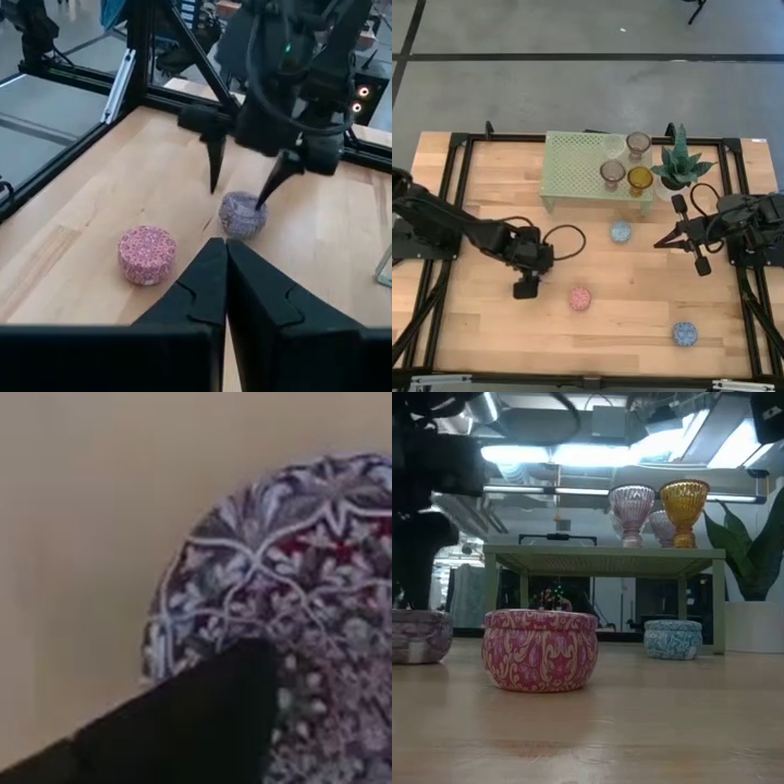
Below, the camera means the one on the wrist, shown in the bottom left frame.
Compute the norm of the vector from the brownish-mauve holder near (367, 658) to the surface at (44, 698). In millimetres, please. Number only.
69
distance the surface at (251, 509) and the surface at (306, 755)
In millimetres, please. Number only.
34
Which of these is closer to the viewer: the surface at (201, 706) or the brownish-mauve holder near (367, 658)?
surface at (201, 706)
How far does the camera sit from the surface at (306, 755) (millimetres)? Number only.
112
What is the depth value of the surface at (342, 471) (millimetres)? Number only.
108
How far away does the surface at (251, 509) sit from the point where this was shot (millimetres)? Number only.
112
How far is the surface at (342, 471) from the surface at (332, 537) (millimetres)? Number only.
9
